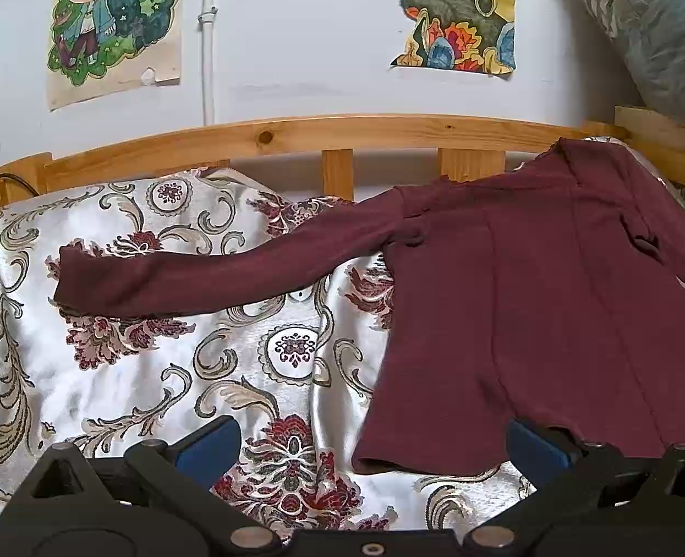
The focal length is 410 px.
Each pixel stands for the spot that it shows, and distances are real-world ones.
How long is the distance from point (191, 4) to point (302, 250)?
1.565 feet

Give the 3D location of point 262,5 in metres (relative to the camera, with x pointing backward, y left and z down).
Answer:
(-0.563, 0.140, -0.453)

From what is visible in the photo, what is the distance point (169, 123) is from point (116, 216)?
0.24m

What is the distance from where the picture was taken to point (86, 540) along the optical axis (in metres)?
0.05

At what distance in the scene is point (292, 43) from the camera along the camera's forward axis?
597mm

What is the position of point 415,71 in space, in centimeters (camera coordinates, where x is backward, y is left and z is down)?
(-63.9, -11.7, -35.8)

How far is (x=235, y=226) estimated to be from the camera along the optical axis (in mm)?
537

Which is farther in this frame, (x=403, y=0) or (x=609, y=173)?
(x=403, y=0)

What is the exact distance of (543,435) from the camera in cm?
10.3

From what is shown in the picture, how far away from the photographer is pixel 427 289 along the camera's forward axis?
0.41 metres

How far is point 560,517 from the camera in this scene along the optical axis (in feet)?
0.18

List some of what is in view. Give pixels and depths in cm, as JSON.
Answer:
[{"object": "floral satin bedspread", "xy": [110, 381], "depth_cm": 30.9}, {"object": "wooden bed rail", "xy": [314, 133], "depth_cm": 59.4}]

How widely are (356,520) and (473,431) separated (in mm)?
109

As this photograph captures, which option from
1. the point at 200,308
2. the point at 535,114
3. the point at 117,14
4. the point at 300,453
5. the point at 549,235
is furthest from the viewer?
the point at 535,114

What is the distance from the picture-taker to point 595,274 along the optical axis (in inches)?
15.77

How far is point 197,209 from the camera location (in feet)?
1.72

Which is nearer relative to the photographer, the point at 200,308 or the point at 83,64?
the point at 200,308

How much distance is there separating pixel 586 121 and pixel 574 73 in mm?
105
